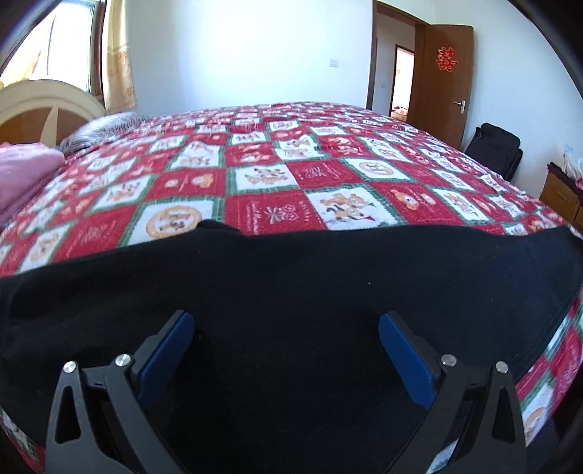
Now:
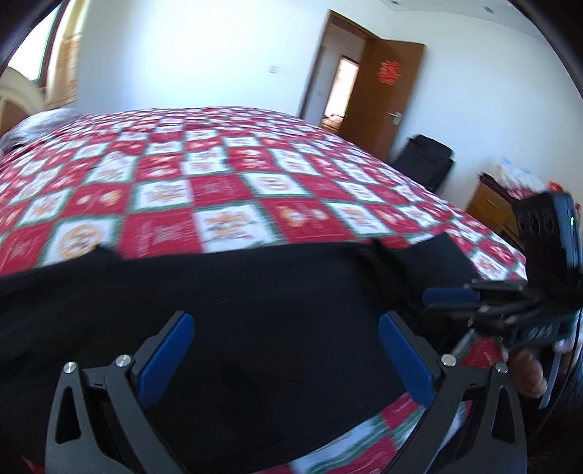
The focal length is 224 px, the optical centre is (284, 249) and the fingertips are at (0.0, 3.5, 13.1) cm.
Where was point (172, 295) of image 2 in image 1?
[311, 275]
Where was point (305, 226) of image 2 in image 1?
[420, 209]
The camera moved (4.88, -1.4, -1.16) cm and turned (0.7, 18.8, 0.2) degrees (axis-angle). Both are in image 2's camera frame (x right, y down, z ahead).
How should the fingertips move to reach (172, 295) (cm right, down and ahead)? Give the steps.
In image 1: (311, 275)
Lens distortion: too large to triangulate
Depth by eye ≈ 13.4 cm
Right of the camera ≈ -7.5 cm
Down from the camera ≈ 3.1 cm
Offset = (right, down, depth) - fingertips = (-7.5, 3.1, 13.4) - (0.0, 3.5, 13.1) = (-7.5, -0.4, 0.3) cm
Would closing now pinch that exact spot? no
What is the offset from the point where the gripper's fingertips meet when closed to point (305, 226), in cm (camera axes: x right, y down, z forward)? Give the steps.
In image 1: (420, 209)
Lens distortion: too large to triangulate
Depth by eye ≈ 26.2 cm
Right of the camera = (x - centre x) · depth / focal length = (305 - 284) · 26.2 / 224 = 2.5 cm
Down from the camera = (y - centre y) · depth / focal length = (226 - 249) · 26.2 / 224 = -2.7 cm
Offset = (right, down, depth) - fingertips = (2.5, -2.7, 26.2) - (0.0, 3.5, 13.1) = (2.5, -6.2, 13.1) cm
Would closing now pinch that exact spot? no
